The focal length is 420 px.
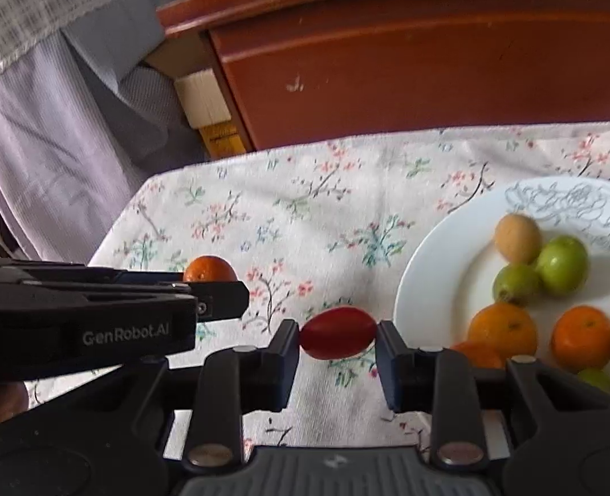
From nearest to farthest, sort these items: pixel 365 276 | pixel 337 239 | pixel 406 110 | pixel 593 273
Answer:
pixel 593 273, pixel 365 276, pixel 337 239, pixel 406 110

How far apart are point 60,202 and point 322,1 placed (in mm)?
480

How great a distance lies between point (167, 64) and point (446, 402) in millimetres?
574

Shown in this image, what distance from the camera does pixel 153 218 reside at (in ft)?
1.256

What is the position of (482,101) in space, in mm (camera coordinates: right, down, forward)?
(136, -113, 293)

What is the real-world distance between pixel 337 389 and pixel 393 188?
155 mm

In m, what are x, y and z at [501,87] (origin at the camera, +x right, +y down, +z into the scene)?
(0.147, -0.121, 0.279)

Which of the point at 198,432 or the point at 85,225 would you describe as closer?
the point at 198,432

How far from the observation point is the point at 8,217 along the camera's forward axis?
1.914ft

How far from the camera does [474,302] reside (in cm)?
21.3

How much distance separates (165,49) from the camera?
1.765ft

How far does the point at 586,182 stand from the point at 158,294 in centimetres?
25.9

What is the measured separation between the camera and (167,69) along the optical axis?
52.0 centimetres

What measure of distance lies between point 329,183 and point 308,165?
0.034 m

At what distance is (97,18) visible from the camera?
44.4 cm

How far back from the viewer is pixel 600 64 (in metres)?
0.234

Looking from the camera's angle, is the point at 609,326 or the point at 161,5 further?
the point at 161,5

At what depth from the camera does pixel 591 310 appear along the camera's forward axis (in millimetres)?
162

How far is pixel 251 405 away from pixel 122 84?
1.635ft

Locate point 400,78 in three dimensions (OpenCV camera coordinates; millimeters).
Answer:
(72, -129, 300)

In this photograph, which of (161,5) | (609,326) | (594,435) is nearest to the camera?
(594,435)

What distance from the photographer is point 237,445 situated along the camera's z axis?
6.2 centimetres

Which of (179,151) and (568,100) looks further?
(179,151)
